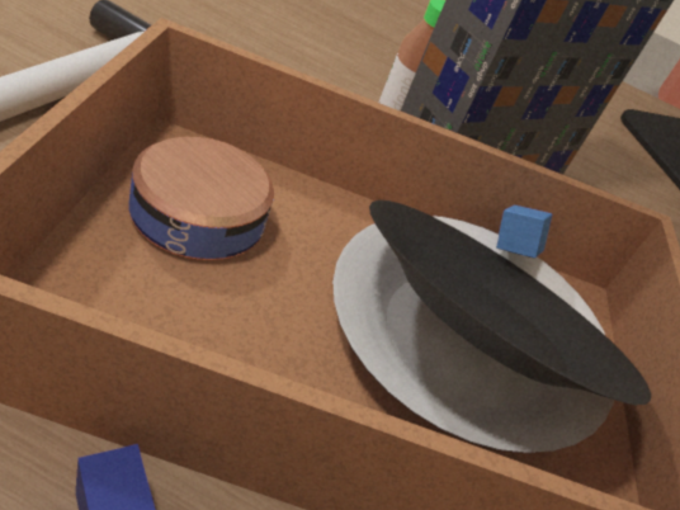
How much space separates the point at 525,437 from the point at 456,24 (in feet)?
0.900

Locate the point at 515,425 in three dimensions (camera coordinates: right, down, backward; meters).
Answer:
(0.097, 0.094, -0.367)

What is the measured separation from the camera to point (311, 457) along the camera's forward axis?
0.938 ft

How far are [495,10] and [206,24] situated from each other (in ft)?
1.022

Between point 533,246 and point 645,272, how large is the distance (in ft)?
0.288

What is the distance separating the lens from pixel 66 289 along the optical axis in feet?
1.184

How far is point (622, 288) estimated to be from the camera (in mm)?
482

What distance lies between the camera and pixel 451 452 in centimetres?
26.7

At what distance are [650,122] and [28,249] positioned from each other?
67.8 centimetres

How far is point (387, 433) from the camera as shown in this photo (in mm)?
265

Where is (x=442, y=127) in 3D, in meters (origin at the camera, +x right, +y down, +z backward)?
(0.074, -0.092, -0.482)

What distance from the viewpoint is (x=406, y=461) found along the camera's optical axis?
27.4 cm

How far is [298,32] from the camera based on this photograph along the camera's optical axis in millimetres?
681

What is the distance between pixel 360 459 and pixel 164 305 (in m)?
0.152

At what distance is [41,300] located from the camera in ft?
0.865

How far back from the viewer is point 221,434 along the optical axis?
28.9 centimetres

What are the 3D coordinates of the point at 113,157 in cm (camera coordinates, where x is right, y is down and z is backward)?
(-14.7, -6.3, -44.1)
